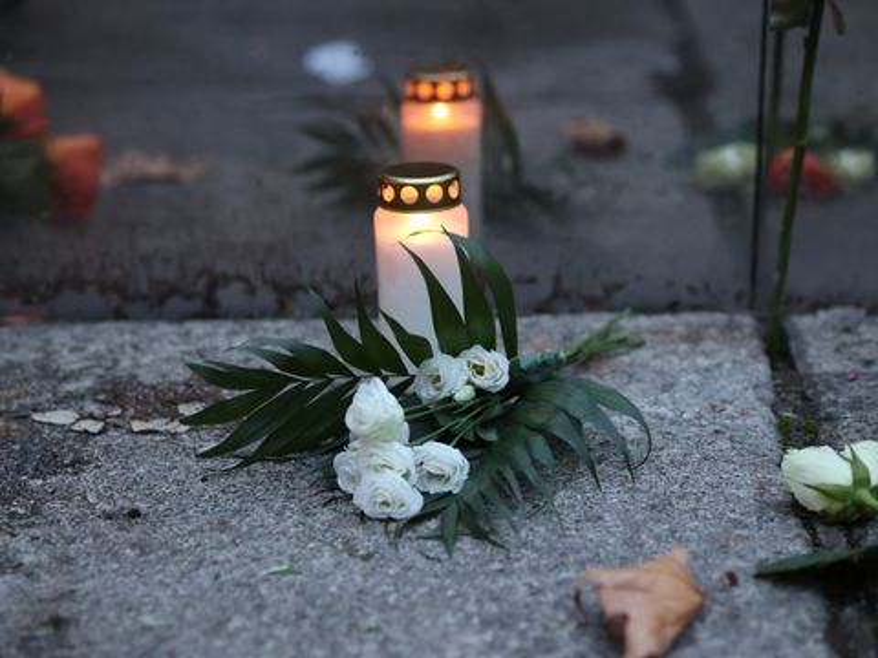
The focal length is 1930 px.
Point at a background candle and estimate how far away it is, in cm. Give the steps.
Position in the image: (421, 234)
Opposite edges: (416, 364), (423, 163)
Size in pixels = √((423 − 416)² + (364 − 163)²) = 201 px
Physical size ≈ 15.2 cm
Distance = focal length × physical size ÷ size in pixels = 1930 × 15.2 ÷ 201 = 146.0 cm
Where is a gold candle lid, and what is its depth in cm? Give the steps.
Position in the image: (419, 187)
Opposite edges: (379, 189), (460, 185)
Size in pixels = √((460 − 379)² + (189 − 185)²) = 81 px
Physical size ≈ 6.0 cm
Distance = focal length × physical size ÷ size in pixels = 1930 × 6.0 ÷ 81 = 143.0 cm
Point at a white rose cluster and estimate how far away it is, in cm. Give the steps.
Position in the image: (392, 459)
Opposite edges: (350, 406), (423, 503)
Size in pixels = √((423 − 350)² + (503 − 406)²) = 121 px
Physical size ≈ 8.3 cm
Distance = focal length × physical size ÷ size in pixels = 1930 × 8.3 ÷ 121 = 132.4 cm
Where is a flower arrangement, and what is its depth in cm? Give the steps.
Position in the image: (425, 408)
Opposite edges: (183, 419), (633, 404)
Size in pixels = √((633 − 183)² + (419 − 404)²) = 450 px
Physical size ≈ 32.4 cm
Distance = focal length × physical size ÷ size in pixels = 1930 × 32.4 ÷ 450 = 139.0 cm
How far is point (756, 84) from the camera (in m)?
1.748
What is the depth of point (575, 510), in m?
1.337
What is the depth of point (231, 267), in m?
1.810
